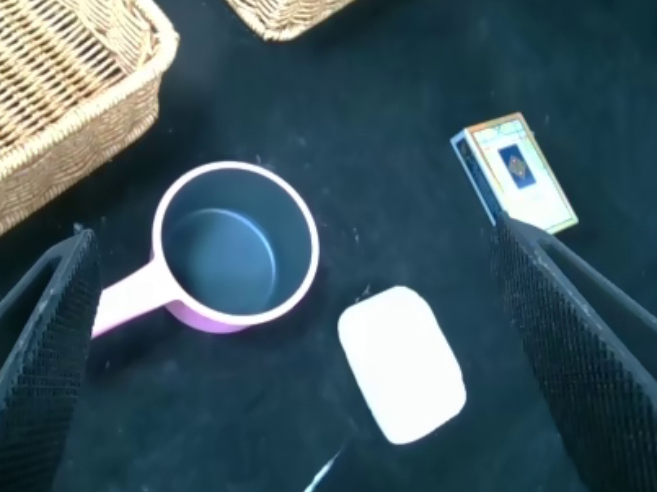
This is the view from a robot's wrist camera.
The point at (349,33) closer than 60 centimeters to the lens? Yes
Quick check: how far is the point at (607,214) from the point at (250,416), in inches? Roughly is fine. That's roughly 13 inches.
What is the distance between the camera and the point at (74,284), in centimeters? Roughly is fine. 9 centimeters, roughly.
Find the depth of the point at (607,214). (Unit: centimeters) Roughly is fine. The depth is 46 centimeters.
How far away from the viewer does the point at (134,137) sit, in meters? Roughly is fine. 0.30 meters from the camera.
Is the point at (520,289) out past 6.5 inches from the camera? No
